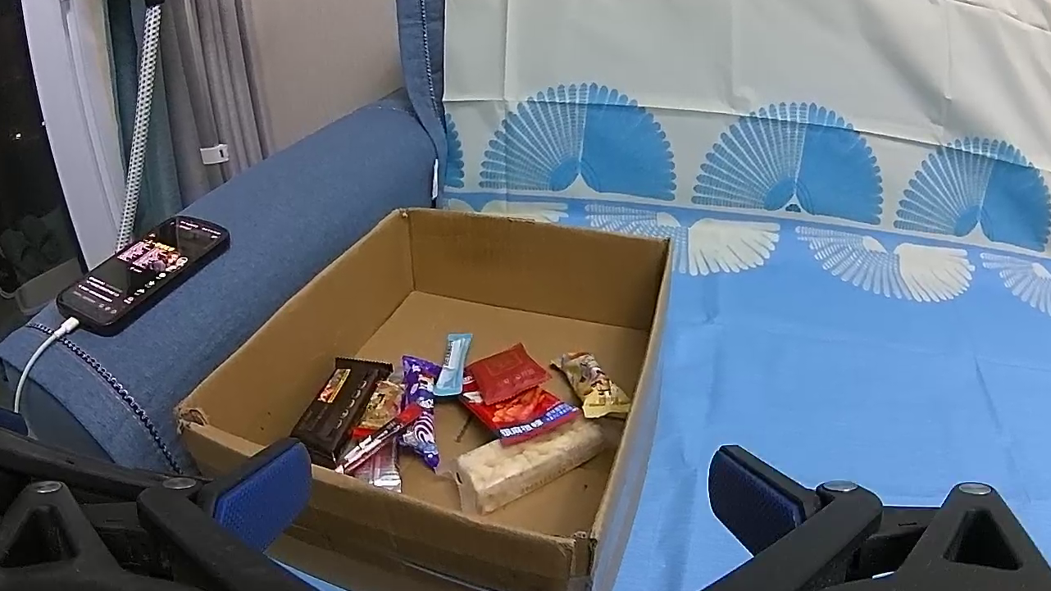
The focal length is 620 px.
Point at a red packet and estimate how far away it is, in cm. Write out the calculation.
Pixel: (509, 373)
Edges: (473, 387), (536, 362)
Span in the image = √((536 − 473)² + (387 − 362)²) = 68 px
Actual span ≈ 5.5 cm
Distance from the camera = focal length × actual span / span in the image = 620 × 5.5 / 68 = 50.1 cm
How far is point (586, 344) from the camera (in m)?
0.578
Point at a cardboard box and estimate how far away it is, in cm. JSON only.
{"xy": [432, 273], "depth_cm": 64.8}
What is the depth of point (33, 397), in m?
0.350
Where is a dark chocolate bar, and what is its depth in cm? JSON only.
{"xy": [336, 410], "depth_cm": 47.7}
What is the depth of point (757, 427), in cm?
50.5
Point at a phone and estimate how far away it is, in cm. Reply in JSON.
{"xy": [131, 280], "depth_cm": 42.4}
